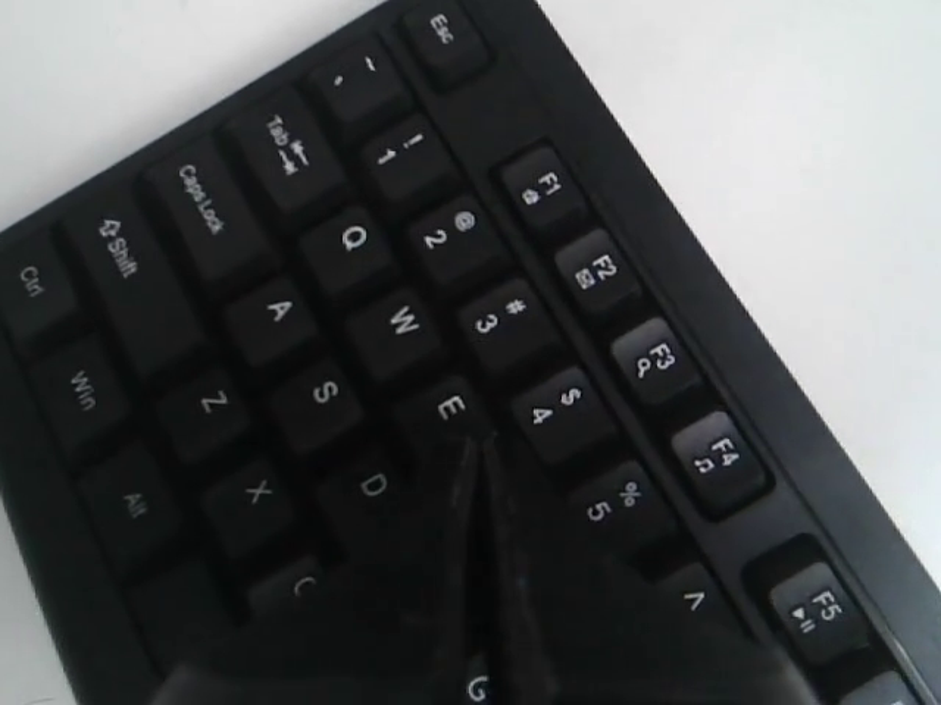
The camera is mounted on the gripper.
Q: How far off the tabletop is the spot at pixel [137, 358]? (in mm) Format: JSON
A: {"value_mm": 16}
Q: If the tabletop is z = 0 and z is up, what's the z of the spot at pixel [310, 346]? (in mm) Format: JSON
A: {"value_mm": 17}
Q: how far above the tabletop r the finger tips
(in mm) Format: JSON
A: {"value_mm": 24}
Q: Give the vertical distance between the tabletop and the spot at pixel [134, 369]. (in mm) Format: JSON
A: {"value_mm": 15}
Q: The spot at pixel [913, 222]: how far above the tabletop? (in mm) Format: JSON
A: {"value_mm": 0}
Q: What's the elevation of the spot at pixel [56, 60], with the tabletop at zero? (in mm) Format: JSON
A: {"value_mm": 0}
